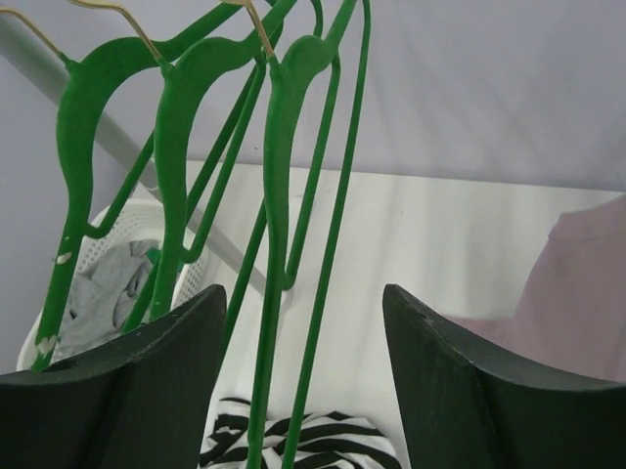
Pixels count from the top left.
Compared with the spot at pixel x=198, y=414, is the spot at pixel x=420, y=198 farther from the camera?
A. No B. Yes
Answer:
B
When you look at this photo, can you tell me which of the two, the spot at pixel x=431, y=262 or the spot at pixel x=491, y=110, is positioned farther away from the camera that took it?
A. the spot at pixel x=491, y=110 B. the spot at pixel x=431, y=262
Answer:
B
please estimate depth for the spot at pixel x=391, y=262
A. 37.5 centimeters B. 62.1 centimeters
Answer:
B
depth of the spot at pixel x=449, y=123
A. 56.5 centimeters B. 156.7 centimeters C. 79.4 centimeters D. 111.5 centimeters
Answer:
A
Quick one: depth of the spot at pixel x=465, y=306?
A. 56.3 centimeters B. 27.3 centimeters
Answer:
A
